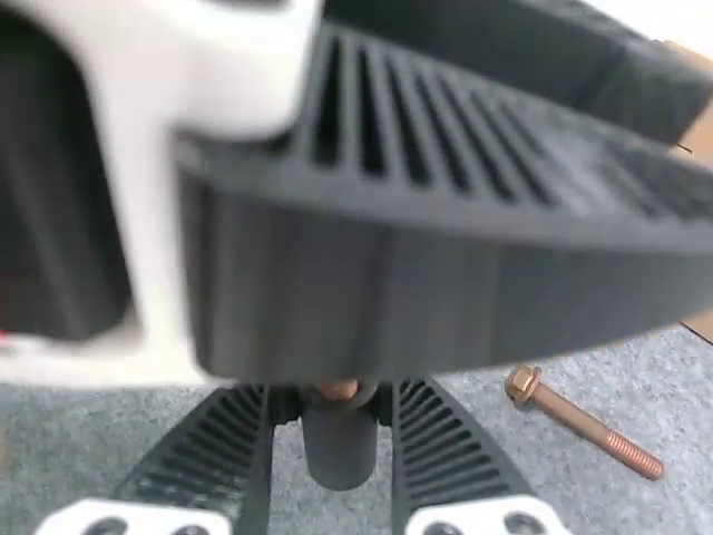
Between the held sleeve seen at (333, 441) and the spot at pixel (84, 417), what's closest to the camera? The held sleeve seen at (333, 441).
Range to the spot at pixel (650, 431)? 0.243 meters.
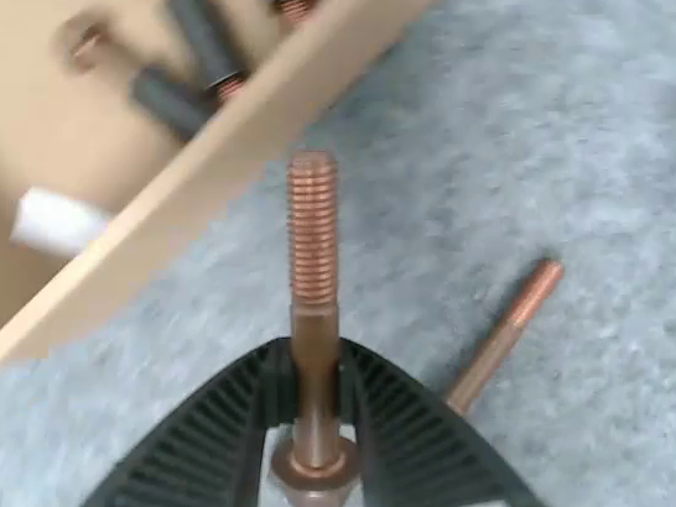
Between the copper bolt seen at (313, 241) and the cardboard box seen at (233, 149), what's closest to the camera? The copper bolt.
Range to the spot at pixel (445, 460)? 0.089 meters.
